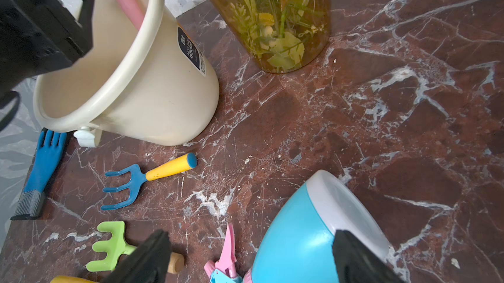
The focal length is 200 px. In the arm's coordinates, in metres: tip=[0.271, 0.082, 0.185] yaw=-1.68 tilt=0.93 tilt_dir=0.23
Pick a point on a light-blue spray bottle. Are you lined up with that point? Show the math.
Light-blue spray bottle: at (292, 245)
Going straight down, the gripper lands at: (296, 226)
Error right in the picture ≈ -0.006 m
Error up in the picture ≈ -0.016 m
Picture right, in the arm's axes = (cos(yaw), sin(yaw)) = (cos(-1.68), sin(-1.68)) = (-0.109, -0.994)
Picture up, in the arm's axes = (-sin(yaw), cos(yaw)) = (0.994, -0.109)
Move = error right × picture right + error up × picture up = -0.006 × (-0.109, -0.994) + (-0.016) × (0.994, -0.109) = (-0.015, 0.008) m
Goal = tip + move = (0.271, 0.082) + (-0.015, 0.008) = (0.256, 0.090) m
Distance to move = √((-0.015)² + 0.008²) = 0.017 m
Lined up (within 0.02 m)? 0.017 < 0.02, so yes
